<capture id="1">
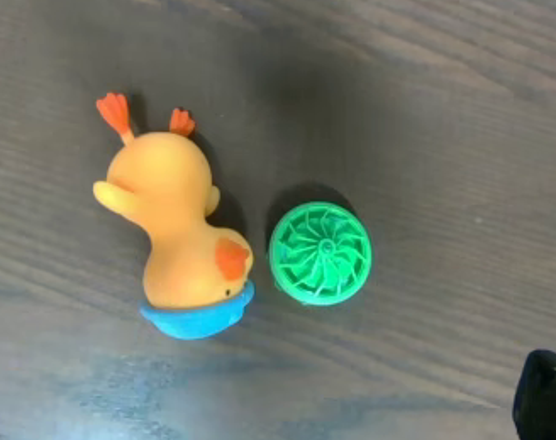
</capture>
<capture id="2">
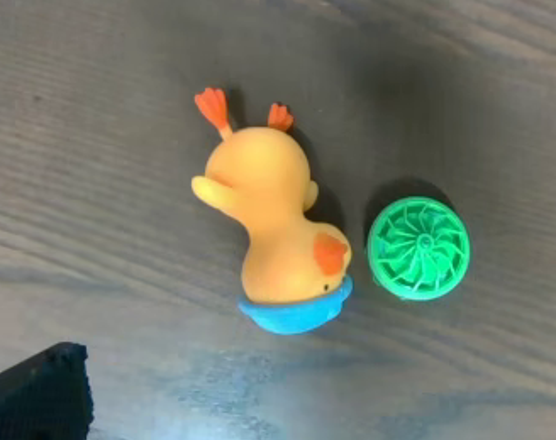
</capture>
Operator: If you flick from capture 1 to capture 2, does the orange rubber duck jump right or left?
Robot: right
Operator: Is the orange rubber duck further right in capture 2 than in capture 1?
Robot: yes
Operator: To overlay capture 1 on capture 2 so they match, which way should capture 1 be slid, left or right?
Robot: right
